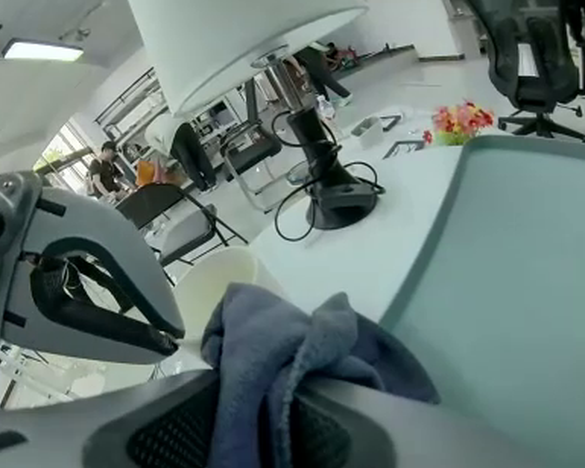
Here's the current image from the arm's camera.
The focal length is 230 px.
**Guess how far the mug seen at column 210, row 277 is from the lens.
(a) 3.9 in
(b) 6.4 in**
(b) 6.4 in

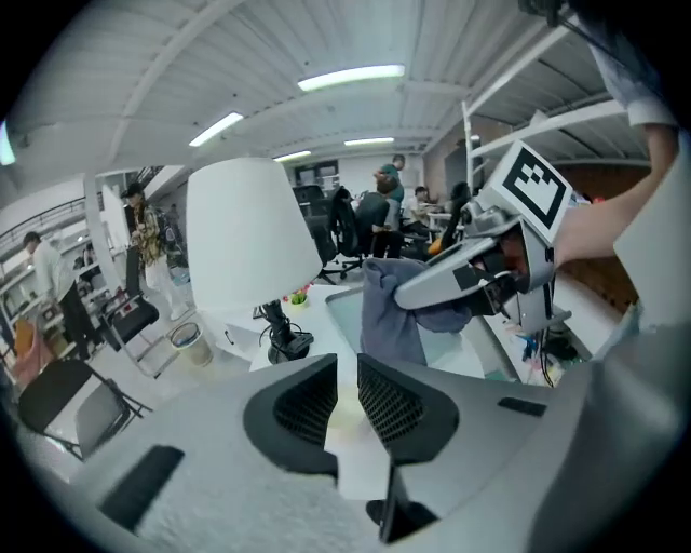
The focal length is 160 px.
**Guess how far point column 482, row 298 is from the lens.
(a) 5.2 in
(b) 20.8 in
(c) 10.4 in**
(a) 5.2 in

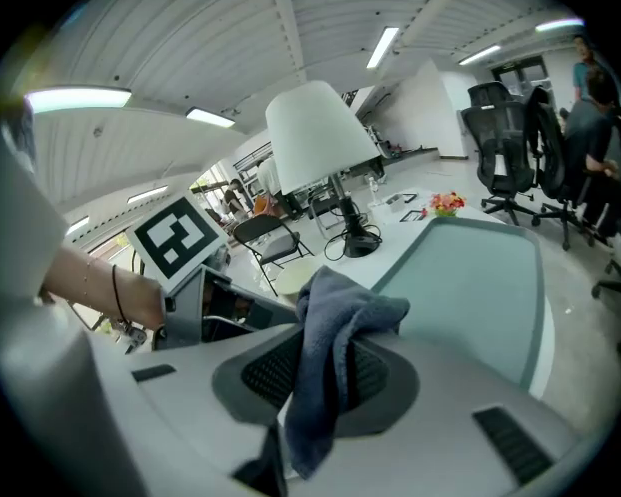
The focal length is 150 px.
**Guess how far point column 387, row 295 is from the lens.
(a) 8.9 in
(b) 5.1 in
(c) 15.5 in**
(a) 8.9 in

